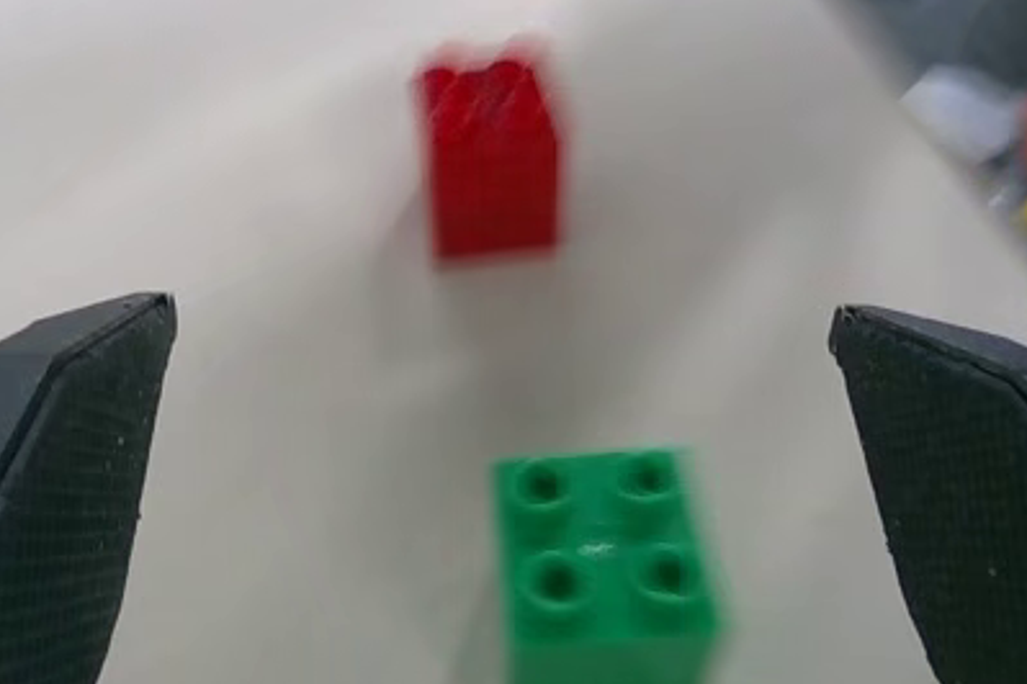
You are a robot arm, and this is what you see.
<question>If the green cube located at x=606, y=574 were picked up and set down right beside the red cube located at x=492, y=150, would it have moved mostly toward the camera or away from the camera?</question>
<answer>away from the camera</answer>
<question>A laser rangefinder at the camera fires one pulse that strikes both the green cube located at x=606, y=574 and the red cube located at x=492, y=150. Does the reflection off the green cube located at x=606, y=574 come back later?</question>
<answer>no</answer>
